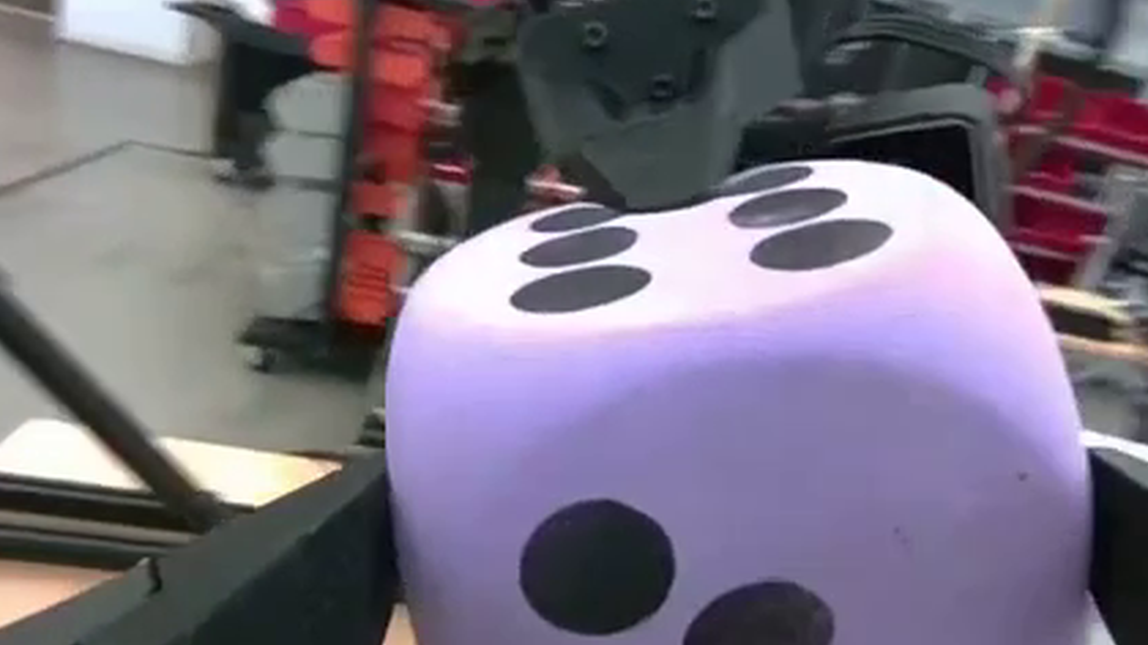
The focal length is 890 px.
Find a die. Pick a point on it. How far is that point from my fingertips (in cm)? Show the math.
Where the fingertips would meet: at (738, 484), depth ≈ 10.9 cm
Die: at (736, 452), depth ≈ 9.2 cm
Forward = object depth - fingertip depth = 9.2 - 10.9 = -1.7 cm
Right of the fingertips ≈ -0.2 cm
Down from the fingertips ≈ -0.6 cm
Straight-line distance = √(forward² + right² + down²) = √((-1.7)² + (-0.2)² + (-0.6)²) = 1.8 cm
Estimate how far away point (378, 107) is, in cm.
247.4
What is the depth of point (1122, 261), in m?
3.35
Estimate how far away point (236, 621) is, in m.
0.07
